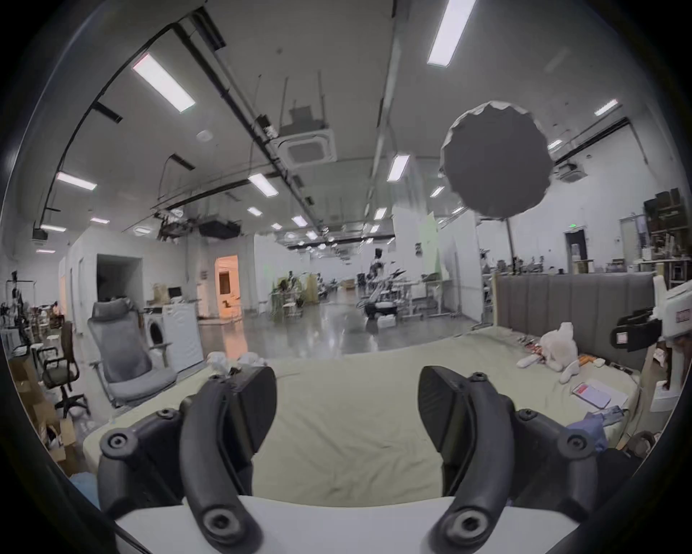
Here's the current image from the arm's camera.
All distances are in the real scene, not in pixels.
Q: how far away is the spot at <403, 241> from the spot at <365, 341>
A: 4.0 m.
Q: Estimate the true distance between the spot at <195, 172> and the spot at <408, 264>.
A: 7.7 m.
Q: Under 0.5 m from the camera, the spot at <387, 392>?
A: No.
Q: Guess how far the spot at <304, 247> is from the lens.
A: 7.5 m.
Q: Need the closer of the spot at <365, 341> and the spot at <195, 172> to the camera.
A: The spot at <365, 341>.
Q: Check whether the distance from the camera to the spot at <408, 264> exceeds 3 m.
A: Yes.
